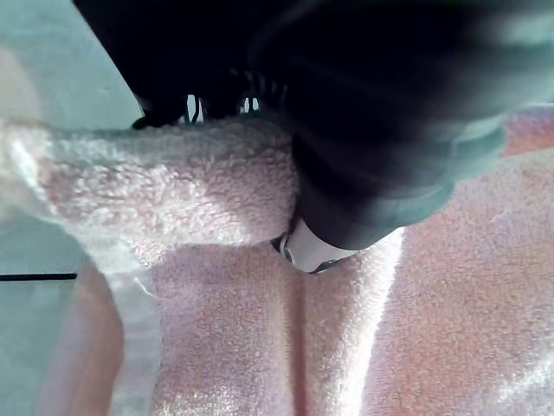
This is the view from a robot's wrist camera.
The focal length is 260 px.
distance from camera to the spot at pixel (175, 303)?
I'd say 120 mm.
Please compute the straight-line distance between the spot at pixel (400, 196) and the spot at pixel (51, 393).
187 mm or so.
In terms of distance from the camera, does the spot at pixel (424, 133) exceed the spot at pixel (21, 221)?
No
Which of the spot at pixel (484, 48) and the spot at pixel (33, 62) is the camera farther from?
The spot at pixel (33, 62) is the farther one.
